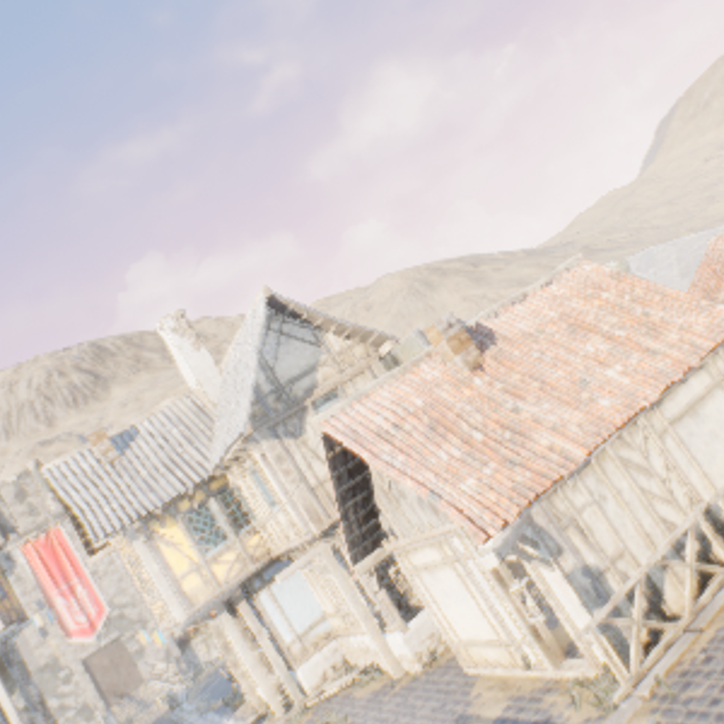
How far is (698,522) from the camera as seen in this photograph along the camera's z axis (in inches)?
506

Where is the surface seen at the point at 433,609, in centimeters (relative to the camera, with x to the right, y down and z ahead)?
(156, 517, 1697)

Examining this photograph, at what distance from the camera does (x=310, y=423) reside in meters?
20.4

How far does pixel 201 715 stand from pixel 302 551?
44.2 ft

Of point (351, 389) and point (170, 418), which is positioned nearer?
point (351, 389)

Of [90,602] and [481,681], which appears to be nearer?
[481,681]

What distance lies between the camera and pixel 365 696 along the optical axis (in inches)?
804

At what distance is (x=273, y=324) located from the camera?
69.3 ft

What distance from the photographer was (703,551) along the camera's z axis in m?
13.0

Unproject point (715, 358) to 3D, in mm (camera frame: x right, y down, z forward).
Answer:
(6795, -100, 14518)

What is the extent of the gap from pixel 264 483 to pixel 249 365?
10.6 feet

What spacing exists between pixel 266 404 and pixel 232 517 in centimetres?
500

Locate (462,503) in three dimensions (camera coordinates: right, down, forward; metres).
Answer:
(1.60, 2.16, 12.32)

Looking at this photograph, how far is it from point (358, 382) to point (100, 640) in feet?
159

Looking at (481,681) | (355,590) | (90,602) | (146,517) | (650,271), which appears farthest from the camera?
(90,602)

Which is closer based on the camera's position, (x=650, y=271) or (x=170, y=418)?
(x=170, y=418)

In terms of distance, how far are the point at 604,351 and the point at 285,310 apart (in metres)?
9.19

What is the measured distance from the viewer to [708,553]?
1303cm

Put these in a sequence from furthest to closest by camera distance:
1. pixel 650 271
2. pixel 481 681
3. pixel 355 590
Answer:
pixel 650 271 → pixel 355 590 → pixel 481 681

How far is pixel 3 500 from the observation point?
6659 cm

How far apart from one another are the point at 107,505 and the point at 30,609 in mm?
43319

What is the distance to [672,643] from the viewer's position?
12.2 meters

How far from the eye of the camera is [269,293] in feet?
66.9
